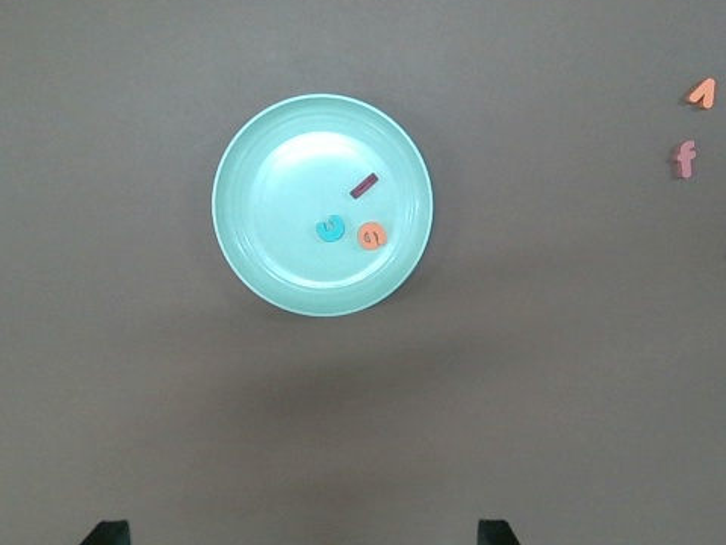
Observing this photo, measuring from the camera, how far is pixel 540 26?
53.8cm

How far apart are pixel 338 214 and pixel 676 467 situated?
448 mm

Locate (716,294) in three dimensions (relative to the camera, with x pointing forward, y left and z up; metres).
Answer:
(0.588, -0.349, -0.022)

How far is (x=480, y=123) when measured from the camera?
1.802 feet

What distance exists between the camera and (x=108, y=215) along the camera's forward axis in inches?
21.50

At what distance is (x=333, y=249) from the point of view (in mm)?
557

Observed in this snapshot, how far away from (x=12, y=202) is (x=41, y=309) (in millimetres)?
105

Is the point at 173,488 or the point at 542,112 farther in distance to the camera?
the point at 173,488

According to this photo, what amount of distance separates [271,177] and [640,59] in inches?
13.78

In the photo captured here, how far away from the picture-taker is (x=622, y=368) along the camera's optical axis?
596 millimetres

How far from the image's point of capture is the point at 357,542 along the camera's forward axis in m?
0.616

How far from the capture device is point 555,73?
21.46 inches

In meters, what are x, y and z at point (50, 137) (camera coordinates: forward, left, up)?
(0.532, 0.286, 0.123)

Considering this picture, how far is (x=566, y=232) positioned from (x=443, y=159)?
0.452 ft

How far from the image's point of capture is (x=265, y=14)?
52.4cm

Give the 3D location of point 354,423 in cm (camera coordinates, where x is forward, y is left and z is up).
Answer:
(59.3, 0.9, -15.5)

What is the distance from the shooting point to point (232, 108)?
53.6cm

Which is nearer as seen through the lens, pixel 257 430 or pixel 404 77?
pixel 404 77

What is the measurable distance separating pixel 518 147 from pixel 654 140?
12.8cm

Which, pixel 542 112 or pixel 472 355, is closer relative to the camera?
pixel 542 112

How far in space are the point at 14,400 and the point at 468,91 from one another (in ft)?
1.757
